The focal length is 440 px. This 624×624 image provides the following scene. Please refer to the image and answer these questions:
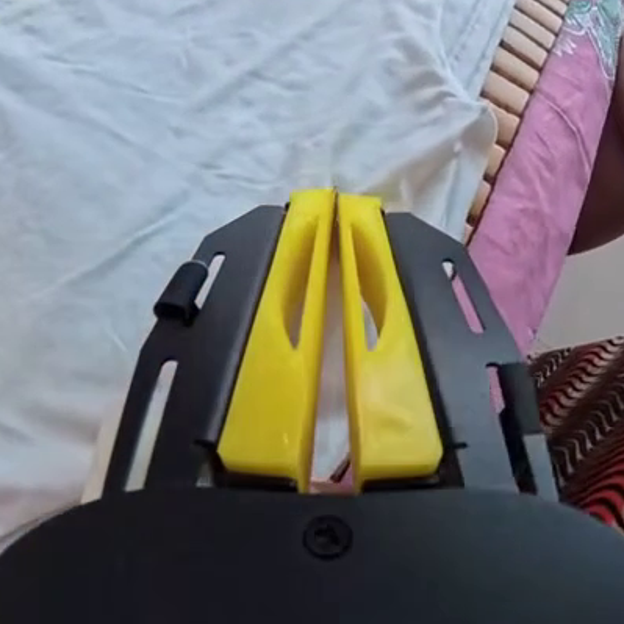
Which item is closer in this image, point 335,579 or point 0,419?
point 335,579

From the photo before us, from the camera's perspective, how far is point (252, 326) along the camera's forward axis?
0.086 m

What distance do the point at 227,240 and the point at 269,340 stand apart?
3.0 centimetres

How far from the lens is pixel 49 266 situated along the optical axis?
15.5 cm

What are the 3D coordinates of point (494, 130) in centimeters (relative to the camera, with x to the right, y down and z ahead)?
(9.0, -8.5, 19.0)

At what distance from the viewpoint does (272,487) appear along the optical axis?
0.227ft

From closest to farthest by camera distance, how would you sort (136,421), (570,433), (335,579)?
(335,579), (136,421), (570,433)

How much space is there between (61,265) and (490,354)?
15.2 cm

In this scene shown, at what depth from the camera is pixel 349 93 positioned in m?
0.186

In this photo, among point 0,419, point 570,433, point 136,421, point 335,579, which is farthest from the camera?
point 570,433

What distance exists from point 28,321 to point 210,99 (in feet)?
0.391

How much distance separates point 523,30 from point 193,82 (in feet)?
0.661

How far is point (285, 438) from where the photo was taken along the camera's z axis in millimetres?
71

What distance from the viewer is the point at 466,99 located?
19.3 centimetres

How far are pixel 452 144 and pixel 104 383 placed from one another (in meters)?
0.177

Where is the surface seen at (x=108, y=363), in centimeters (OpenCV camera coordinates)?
(-7.2, 2.1, 15.3)

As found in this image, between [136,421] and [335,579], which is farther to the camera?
[136,421]

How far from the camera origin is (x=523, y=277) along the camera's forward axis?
0.631 ft

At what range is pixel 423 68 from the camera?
194 mm

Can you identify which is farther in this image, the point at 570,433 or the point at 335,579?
the point at 570,433

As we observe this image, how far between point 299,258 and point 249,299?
0.71 inches

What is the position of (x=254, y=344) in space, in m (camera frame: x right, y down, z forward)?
(-0.011, 0.006, 0.083)

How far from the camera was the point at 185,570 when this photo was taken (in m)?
0.053
